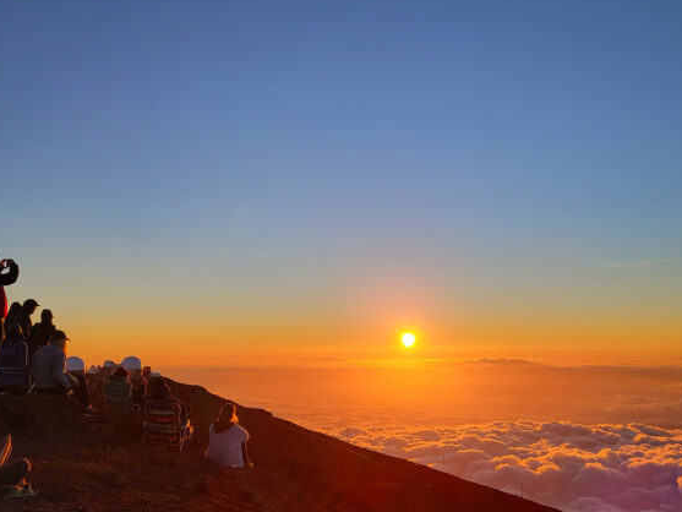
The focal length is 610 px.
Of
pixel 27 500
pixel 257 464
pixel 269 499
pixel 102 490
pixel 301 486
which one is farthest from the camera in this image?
pixel 257 464

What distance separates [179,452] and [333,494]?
408cm

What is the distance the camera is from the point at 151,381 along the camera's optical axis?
61.4 feet

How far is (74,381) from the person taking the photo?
1186 cm

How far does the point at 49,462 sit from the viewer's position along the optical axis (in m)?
9.35

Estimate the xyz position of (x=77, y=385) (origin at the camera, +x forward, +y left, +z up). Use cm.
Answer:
(1249, 551, -272)

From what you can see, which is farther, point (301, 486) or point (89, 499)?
point (301, 486)

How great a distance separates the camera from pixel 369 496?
18056 mm

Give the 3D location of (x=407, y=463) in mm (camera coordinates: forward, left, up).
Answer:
(32817, -3555, -11266)

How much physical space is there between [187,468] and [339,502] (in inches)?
152

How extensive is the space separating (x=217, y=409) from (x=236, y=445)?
485 inches

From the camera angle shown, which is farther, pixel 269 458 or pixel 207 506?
pixel 269 458

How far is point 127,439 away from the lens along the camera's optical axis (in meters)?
12.7

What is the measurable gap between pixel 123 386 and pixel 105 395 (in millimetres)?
492

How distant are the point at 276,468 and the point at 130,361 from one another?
787 cm

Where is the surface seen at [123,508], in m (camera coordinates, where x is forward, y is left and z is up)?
(7.82, 2.87, -3.34)

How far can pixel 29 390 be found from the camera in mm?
11477

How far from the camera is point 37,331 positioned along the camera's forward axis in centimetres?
1348

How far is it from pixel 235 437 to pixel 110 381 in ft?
15.5

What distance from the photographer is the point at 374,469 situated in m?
24.9

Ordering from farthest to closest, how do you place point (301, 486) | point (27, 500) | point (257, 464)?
point (257, 464) > point (301, 486) > point (27, 500)

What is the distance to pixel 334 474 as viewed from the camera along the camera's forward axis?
70.7 ft

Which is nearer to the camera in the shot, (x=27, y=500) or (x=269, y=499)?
(x=27, y=500)
